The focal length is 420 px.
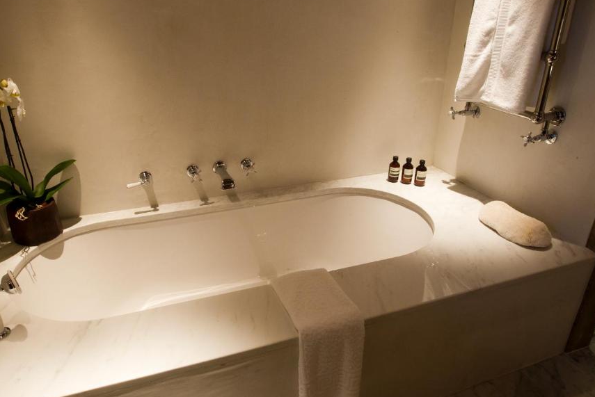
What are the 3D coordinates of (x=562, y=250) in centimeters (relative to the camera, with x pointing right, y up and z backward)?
(95, -19, -153)

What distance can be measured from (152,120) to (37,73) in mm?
425

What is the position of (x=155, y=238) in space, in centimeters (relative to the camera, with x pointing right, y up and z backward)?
(-63, -17, -184)

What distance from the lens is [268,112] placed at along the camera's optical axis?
1858mm

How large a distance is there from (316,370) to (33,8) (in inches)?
59.4

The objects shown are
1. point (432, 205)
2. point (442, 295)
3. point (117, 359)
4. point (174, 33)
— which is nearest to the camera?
point (117, 359)

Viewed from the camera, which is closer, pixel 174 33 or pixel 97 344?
pixel 97 344

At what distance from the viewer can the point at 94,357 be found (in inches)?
41.9

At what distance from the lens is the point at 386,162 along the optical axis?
7.23ft

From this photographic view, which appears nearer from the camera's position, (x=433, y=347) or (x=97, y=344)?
(x=97, y=344)

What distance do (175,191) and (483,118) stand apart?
1427mm

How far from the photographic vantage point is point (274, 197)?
1965mm

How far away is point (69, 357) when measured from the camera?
3.49 ft

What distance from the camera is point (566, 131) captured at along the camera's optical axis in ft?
5.05

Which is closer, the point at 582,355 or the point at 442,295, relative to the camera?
the point at 442,295

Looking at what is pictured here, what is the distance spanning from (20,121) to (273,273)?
126cm

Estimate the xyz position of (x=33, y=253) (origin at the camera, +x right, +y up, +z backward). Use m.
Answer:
(-0.97, -0.20, -1.52)

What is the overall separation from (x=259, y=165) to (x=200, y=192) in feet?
0.98

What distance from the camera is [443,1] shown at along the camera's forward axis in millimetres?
1925

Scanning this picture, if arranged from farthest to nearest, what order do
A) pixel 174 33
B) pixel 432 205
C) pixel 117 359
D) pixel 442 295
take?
pixel 432 205 > pixel 174 33 > pixel 442 295 > pixel 117 359

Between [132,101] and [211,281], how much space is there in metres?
0.90

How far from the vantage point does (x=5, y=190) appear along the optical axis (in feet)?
4.75

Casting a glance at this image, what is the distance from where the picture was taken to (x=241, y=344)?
43.3 inches
